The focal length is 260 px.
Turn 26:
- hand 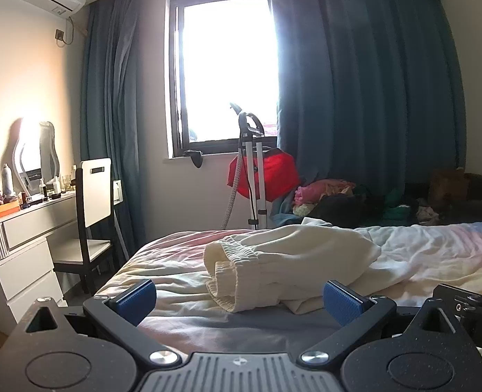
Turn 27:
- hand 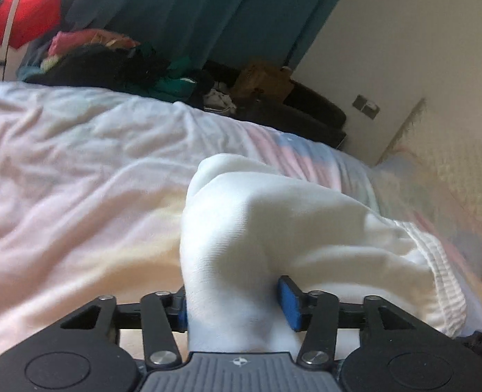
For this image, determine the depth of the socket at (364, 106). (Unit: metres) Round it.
~1.3 m.
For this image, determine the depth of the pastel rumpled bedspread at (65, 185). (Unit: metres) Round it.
~0.2 m.
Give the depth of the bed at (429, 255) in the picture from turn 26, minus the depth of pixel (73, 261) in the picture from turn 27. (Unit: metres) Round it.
0.4 m.
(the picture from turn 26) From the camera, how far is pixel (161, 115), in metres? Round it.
~1.9 m.
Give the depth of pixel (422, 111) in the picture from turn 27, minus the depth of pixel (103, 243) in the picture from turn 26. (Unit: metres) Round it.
-0.5 m.
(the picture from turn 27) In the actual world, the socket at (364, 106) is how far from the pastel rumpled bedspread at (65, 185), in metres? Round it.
~1.5 m.
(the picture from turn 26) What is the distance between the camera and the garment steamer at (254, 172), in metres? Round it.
~1.3 m.
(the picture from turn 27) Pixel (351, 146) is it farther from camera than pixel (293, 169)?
Yep.
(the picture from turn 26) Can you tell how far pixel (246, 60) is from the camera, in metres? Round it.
~1.8 m.
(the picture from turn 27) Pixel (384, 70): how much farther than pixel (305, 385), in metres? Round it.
~1.1 m.
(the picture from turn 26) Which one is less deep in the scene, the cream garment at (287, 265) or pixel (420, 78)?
The cream garment at (287, 265).
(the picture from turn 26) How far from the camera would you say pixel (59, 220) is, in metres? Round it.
~1.1 m.
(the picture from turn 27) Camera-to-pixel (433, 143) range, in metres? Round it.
~0.9 m.
